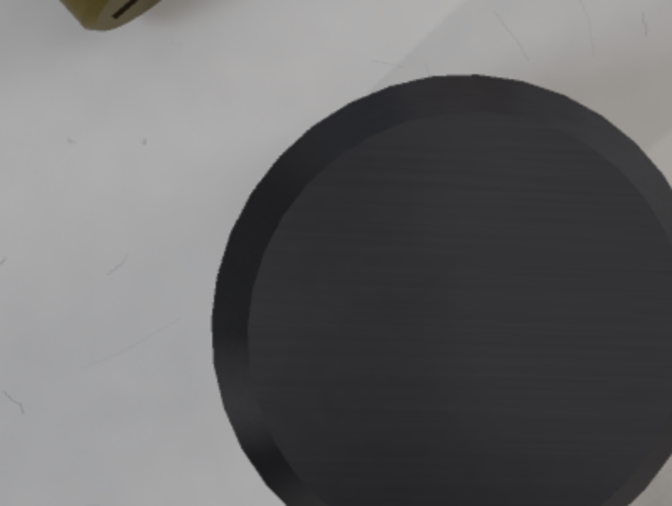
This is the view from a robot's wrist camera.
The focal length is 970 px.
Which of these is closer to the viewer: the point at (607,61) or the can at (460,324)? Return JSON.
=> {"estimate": "can at (460,324)"}
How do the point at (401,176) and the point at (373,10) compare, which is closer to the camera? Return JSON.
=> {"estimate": "point at (401,176)"}
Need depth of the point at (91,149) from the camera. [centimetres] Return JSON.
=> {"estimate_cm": 22.9}
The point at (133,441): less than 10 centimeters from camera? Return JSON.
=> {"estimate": false}
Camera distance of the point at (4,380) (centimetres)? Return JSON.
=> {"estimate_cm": 23.4}
